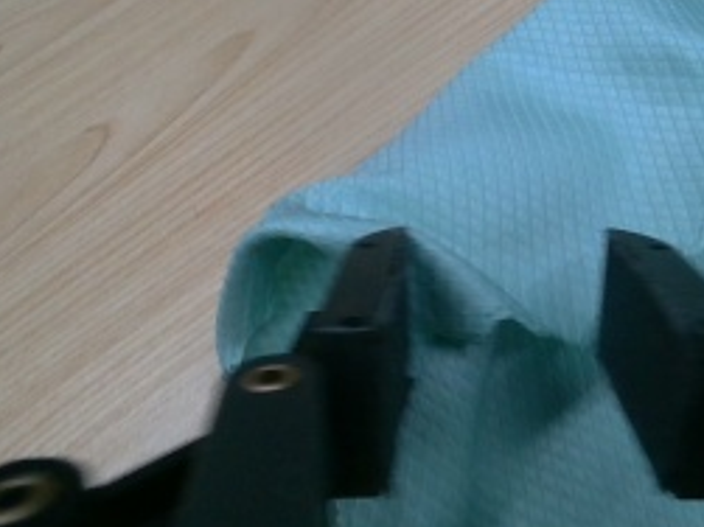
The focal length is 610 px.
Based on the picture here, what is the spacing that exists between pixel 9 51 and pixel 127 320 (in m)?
0.121

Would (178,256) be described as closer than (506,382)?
No

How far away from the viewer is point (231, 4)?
0.199m

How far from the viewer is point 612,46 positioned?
0.413ft

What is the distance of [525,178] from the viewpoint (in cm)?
11.1

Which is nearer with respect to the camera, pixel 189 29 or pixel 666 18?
pixel 666 18

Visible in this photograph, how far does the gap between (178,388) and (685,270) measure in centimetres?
11.1

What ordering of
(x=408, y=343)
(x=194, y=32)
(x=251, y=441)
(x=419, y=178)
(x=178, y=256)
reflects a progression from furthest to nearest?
(x=194, y=32) > (x=178, y=256) > (x=419, y=178) > (x=408, y=343) > (x=251, y=441)

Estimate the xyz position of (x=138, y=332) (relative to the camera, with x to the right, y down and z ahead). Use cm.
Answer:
(-5.0, 1.6, 15.5)

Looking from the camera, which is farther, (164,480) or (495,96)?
(495,96)

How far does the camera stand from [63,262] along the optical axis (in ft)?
0.565

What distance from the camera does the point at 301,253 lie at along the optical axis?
0.390ft

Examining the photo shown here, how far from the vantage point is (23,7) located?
229mm

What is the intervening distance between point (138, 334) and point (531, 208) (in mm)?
99

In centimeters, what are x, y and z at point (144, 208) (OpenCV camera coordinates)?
(-5.4, -1.5, 17.2)

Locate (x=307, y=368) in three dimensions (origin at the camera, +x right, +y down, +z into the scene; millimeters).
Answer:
(-5, 12, 71)

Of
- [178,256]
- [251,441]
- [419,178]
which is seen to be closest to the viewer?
[251,441]

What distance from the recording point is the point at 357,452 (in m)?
0.077

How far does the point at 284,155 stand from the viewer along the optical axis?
6.51 inches

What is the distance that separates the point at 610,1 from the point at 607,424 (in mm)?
97

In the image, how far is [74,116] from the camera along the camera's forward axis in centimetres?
19.6

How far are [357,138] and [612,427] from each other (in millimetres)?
98

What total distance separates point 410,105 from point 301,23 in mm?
50
